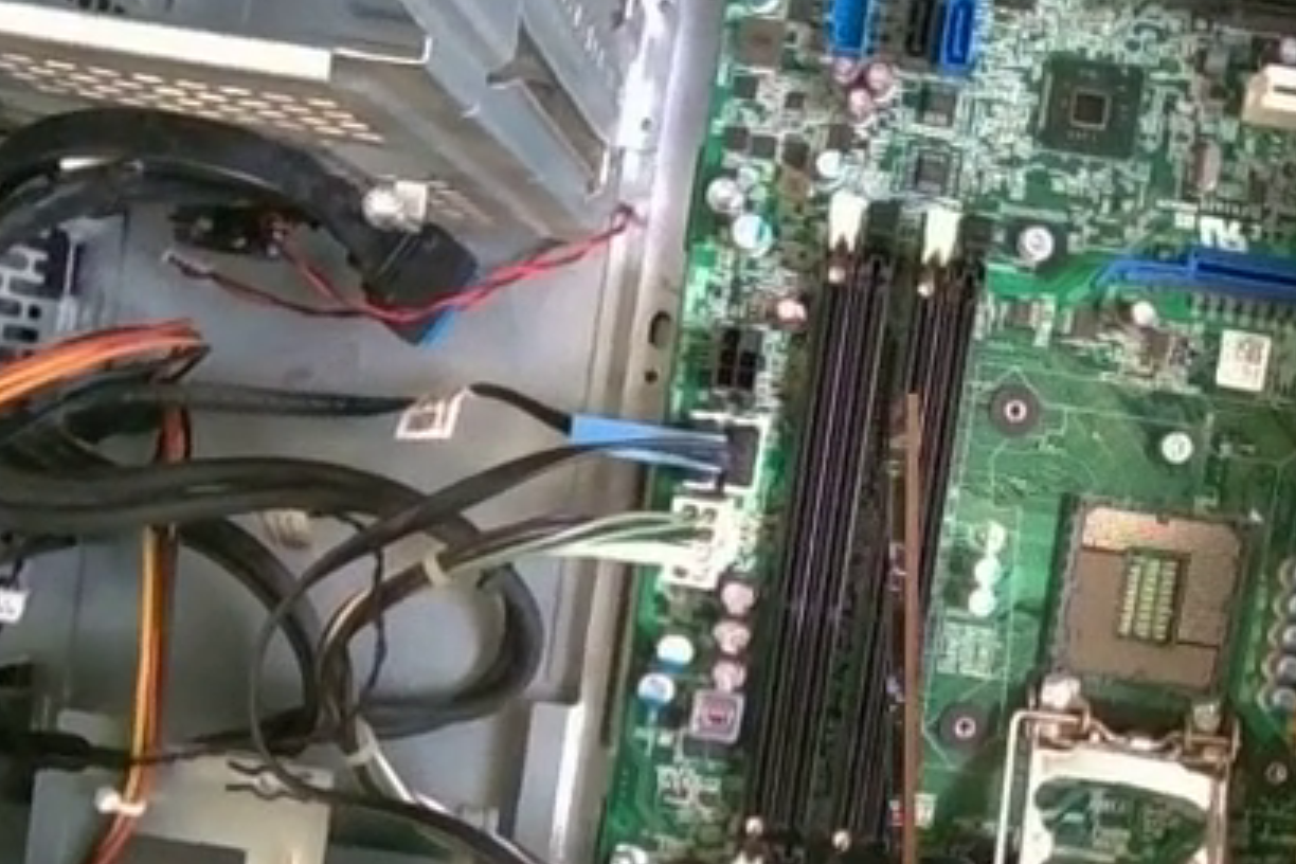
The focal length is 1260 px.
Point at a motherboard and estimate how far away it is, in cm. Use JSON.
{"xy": [1249, 271], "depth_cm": 28.2}
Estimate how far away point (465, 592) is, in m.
0.307
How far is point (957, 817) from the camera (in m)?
0.298
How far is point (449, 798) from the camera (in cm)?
31.0
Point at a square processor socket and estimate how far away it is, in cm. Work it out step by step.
Location: (1151, 582)
Endpoints: (1065, 586), (1234, 611)
Size in pixels = √((1234 - 1065)² + (611 - 586)²) = 171 px
True size ≈ 4.0 cm
Distance from the camera = focal length · true size / size in pixels = 1260 · 4.0 / 171 = 29.5 cm
